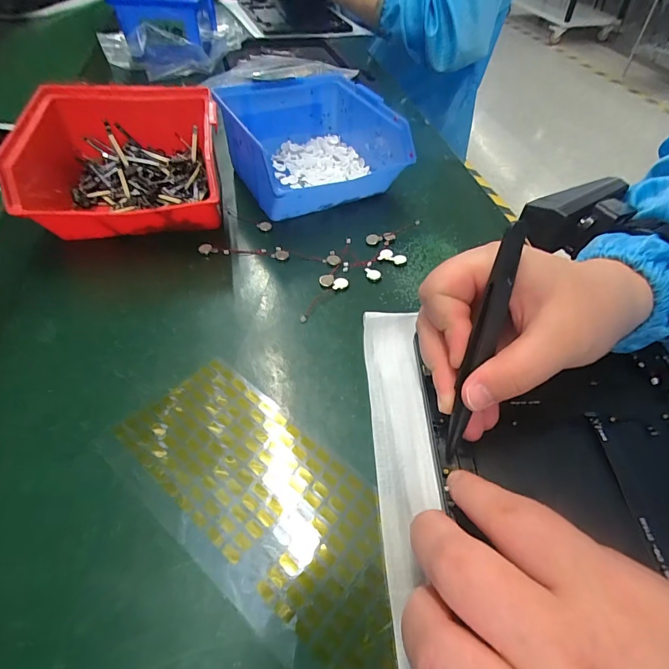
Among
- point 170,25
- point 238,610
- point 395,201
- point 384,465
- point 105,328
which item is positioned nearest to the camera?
point 238,610

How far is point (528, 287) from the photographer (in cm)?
17.5

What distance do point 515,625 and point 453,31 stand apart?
0.643 m

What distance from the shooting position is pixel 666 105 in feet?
5.693

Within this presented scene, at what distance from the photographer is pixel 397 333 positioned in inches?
9.60

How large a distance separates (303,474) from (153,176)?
26.7cm

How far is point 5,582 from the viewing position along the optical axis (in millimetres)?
164

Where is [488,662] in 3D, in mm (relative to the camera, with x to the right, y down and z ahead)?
(44, 92, 114)

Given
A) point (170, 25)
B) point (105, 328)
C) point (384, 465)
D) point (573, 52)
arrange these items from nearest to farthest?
point (384, 465), point (105, 328), point (170, 25), point (573, 52)

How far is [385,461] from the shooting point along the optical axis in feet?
0.630

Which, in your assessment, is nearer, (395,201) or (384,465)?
(384,465)

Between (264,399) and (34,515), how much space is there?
0.337 ft

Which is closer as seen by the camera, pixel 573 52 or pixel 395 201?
pixel 395 201

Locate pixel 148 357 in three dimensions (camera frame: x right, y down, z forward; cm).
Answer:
(-10.2, 1.2, 23.2)

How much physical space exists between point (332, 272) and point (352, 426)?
118mm

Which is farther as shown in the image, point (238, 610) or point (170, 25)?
point (170, 25)

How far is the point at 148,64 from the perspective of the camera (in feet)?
1.703

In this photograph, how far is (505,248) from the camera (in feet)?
0.562

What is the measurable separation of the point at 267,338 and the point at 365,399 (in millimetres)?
70

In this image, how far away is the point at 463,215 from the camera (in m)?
0.335

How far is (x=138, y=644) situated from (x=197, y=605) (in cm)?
2.1

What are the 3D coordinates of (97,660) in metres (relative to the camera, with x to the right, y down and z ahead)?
(-0.081, 0.112, 0.151)

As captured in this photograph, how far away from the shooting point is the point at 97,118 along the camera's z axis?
321mm
